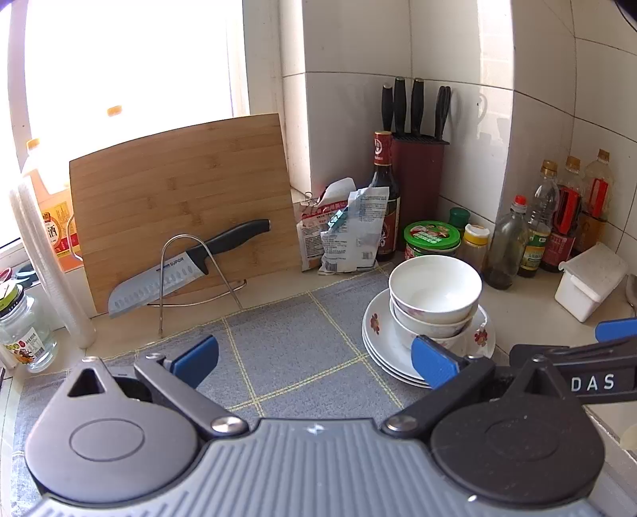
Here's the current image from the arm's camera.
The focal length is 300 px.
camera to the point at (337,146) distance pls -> From the viewpoint of this photo, the point at (337,146) is 54 cm away.
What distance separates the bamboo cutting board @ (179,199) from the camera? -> The bamboo cutting board @ (179,199) has a depth from the camera of 40 cm.
